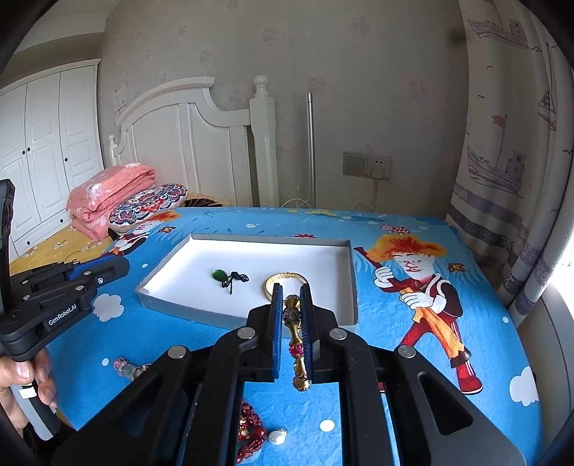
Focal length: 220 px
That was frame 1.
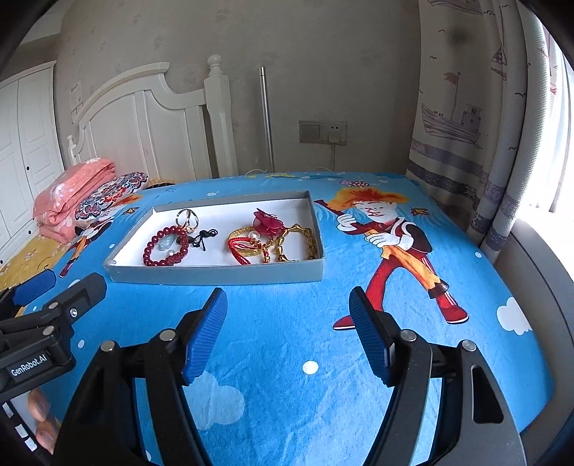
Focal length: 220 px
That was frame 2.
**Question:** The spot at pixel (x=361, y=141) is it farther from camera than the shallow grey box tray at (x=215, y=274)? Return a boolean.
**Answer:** True

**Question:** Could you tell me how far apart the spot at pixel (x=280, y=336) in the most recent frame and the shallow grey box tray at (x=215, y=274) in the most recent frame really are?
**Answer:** The real-world distance between the spot at pixel (x=280, y=336) in the most recent frame and the shallow grey box tray at (x=215, y=274) in the most recent frame is approximately 9.6cm.

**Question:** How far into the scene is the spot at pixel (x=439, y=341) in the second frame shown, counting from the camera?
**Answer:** The camera is separated from the spot at pixel (x=439, y=341) in the second frame shown by 15.6cm.

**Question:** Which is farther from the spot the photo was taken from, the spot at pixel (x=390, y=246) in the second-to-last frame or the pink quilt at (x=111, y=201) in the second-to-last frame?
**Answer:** Comparing the spot at pixel (x=390, y=246) in the second-to-last frame with the pink quilt at (x=111, y=201) in the second-to-last frame, the object at greater depth is the pink quilt at (x=111, y=201) in the second-to-last frame.

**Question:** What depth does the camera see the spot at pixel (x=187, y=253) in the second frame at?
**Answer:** The distance from the camera to the spot at pixel (x=187, y=253) in the second frame comes out to 28.8cm.

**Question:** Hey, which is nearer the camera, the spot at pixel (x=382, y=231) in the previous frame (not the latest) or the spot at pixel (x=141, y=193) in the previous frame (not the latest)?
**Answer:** Between the spot at pixel (x=382, y=231) in the previous frame (not the latest) and the spot at pixel (x=141, y=193) in the previous frame (not the latest), the one that comes first in depth is the spot at pixel (x=382, y=231) in the previous frame (not the latest).

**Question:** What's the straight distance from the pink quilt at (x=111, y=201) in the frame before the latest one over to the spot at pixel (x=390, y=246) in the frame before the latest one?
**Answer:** A string stretched from the pink quilt at (x=111, y=201) in the frame before the latest one to the spot at pixel (x=390, y=246) in the frame before the latest one would measure 126.1cm.

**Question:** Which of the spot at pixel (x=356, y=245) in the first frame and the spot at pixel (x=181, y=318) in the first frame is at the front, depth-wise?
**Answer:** Looking at the spot at pixel (x=356, y=245) in the first frame and the spot at pixel (x=181, y=318) in the first frame, the camera sits closer to the spot at pixel (x=181, y=318) in the first frame.

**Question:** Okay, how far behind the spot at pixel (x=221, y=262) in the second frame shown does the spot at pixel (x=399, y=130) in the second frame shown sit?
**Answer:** The front-to-back separation from the spot at pixel (x=221, y=262) in the second frame shown back to the spot at pixel (x=399, y=130) in the second frame shown is 39.8cm.

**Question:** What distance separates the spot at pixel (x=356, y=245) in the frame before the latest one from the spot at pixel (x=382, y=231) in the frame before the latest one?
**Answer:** The straight-line distance between the spot at pixel (x=356, y=245) in the frame before the latest one and the spot at pixel (x=382, y=231) in the frame before the latest one is 8.4cm.

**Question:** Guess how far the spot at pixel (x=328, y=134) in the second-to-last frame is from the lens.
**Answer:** Measured from the camera, the spot at pixel (x=328, y=134) in the second-to-last frame is 74.5cm away.

